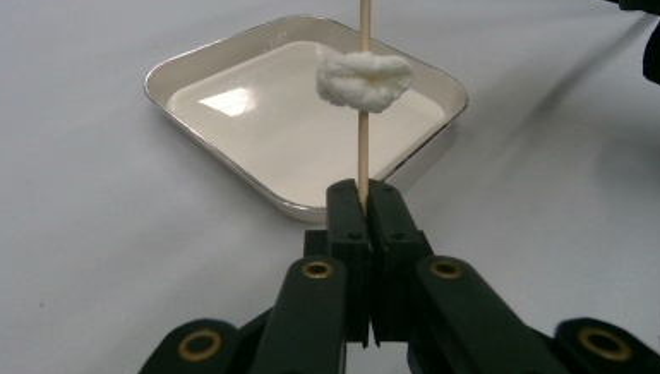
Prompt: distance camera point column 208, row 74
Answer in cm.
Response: 24.0cm.

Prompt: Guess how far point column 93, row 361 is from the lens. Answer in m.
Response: 0.124m.

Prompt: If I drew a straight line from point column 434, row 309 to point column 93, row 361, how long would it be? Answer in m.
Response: 0.122m.

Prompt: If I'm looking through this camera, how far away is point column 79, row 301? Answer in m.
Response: 0.137m.

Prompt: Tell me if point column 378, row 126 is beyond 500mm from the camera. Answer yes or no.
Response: No.

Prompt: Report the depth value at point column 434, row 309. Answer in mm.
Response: 63mm.

